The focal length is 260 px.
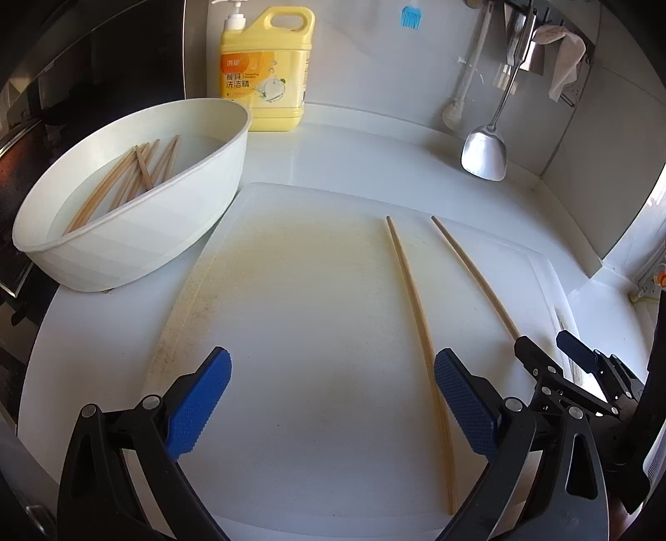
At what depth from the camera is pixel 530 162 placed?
1.312 feet

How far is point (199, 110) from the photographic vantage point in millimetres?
253

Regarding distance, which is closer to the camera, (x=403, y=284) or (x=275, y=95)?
(x=403, y=284)

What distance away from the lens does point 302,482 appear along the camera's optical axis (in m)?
0.10

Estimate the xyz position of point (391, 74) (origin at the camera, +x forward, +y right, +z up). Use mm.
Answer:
(326, 100, 349)

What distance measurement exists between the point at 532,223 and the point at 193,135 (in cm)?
54.6

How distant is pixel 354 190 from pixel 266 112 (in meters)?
0.21

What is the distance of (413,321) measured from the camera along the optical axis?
0.553 ft

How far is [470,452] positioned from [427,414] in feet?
0.14

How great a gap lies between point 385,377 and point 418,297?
0.212 feet

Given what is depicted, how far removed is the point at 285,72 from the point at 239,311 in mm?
338

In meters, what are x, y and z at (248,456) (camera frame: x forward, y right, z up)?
(0.104, -0.044, -0.093)

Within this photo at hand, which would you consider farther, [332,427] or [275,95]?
[275,95]

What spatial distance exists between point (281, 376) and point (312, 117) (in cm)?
43.0

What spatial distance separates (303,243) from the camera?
0.20 metres

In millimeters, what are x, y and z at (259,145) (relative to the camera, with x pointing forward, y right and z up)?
(318, -104, 188)

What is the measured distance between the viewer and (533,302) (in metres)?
0.20

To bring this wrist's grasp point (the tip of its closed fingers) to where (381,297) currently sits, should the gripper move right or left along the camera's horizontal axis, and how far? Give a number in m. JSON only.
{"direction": "right", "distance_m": 0.034}

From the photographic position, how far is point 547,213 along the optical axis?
1.253 feet

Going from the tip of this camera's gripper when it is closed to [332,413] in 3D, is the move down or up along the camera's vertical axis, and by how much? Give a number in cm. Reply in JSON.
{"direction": "down", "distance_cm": 3.9}

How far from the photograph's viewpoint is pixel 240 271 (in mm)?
173

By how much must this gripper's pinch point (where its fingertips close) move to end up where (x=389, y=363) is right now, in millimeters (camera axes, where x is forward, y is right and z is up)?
(17, 35, -17)

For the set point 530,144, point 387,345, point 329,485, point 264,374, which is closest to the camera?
point 329,485

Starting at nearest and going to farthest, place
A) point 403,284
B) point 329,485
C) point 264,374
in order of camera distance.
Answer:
point 329,485 < point 264,374 < point 403,284

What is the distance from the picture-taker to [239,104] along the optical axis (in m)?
0.22

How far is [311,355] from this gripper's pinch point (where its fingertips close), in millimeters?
22

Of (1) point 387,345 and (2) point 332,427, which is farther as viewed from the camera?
(1) point 387,345
